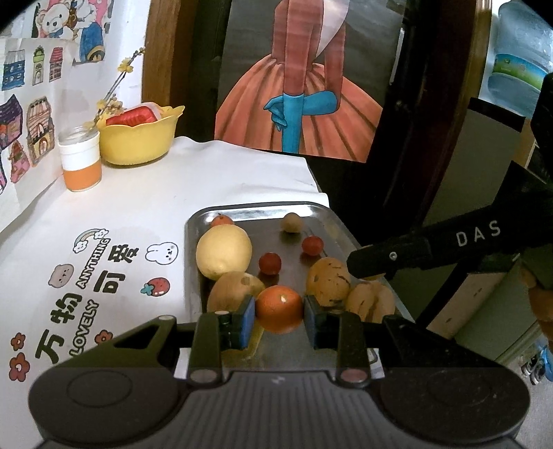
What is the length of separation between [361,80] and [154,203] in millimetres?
802

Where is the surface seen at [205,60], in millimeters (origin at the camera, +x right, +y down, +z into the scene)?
(-230, -567, 642)

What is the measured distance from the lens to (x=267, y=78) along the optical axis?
71.5 centimetres

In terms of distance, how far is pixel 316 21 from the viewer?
1.960ft

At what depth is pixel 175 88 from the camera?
549 millimetres

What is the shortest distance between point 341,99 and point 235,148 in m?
0.467

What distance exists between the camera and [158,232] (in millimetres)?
304

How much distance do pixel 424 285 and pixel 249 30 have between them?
1021 mm

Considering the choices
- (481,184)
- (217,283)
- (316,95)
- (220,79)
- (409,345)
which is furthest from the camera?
(316,95)

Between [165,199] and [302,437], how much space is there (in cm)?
39.0

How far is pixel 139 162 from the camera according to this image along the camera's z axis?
43.7 centimetres

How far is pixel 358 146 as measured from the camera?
2.992ft

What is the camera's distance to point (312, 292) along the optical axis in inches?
9.36

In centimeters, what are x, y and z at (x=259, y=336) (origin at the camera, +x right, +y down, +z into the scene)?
(-1.5, 7.4, 18.8)

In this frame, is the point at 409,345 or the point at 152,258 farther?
the point at 152,258

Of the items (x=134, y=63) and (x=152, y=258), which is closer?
(x=152, y=258)

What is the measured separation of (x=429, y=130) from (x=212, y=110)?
0.760m

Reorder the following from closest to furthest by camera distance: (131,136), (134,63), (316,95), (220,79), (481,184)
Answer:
(131,136)
(134,63)
(481,184)
(220,79)
(316,95)

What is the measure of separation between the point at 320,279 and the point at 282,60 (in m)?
0.760

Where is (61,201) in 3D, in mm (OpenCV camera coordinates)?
(-372, -65, 318)

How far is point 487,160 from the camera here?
1.645ft

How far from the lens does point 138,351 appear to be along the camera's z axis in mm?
64

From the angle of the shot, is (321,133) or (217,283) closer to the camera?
(217,283)
